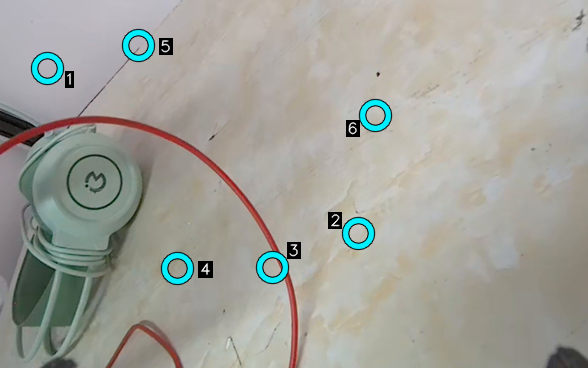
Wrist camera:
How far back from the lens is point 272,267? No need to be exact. About 13 inches
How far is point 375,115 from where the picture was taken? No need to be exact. About 11 inches
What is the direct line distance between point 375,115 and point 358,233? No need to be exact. About 3 inches
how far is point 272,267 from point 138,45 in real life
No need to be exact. About 24 inches
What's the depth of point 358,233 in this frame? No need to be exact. About 11 inches
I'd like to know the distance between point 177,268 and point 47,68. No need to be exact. About 23 inches
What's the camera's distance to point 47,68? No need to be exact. About 33 inches
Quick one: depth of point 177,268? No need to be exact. About 16 inches
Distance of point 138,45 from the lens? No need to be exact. About 31 inches
